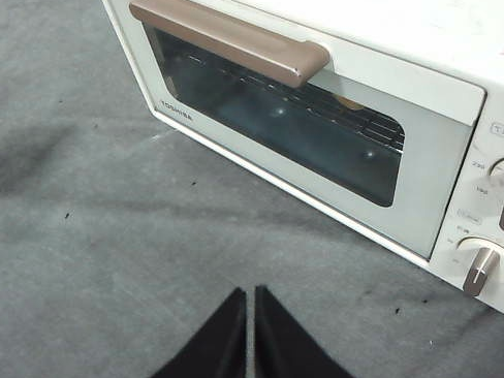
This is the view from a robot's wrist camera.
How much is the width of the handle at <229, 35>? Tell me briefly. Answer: 2.6 cm, roughly.
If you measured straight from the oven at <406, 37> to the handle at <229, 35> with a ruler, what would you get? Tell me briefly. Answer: Somewhere around 9.9 cm.
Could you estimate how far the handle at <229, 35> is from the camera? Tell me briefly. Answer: 26.9 cm.
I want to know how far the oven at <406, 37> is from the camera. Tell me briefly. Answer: About 22.3 cm from the camera.
